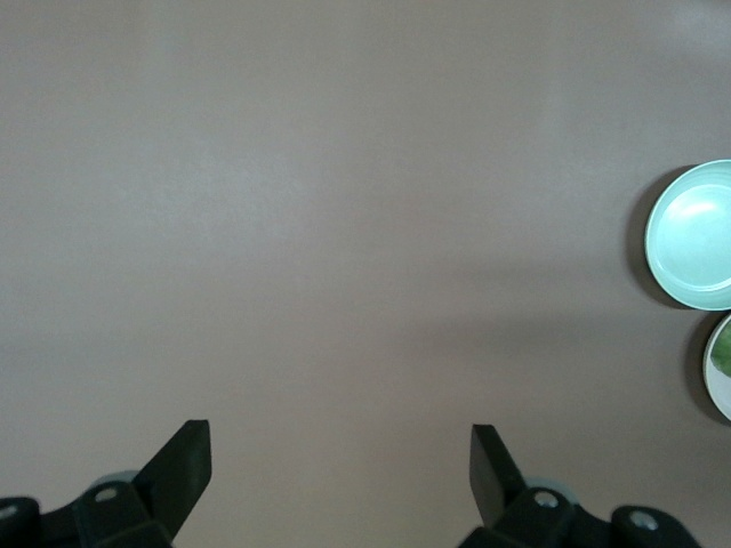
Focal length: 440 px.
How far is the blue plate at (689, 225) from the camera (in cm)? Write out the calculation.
Actual size: about 17.7 cm
Edges: (688, 171), (688, 305)
Size in the image = 305 - 171 = 134 px
Depth = focal length * actual size / size in the image = 440 * 17.7 / 134 = 58.1 cm
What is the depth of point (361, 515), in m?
0.645
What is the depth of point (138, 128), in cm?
58.2
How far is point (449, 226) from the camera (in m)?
0.600
